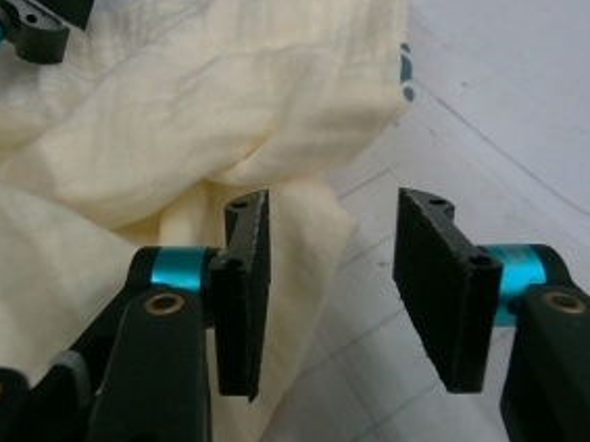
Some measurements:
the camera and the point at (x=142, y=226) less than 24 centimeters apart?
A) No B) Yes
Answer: B
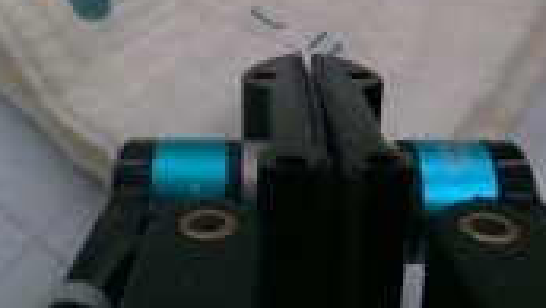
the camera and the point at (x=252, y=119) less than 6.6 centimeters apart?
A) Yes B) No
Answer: B
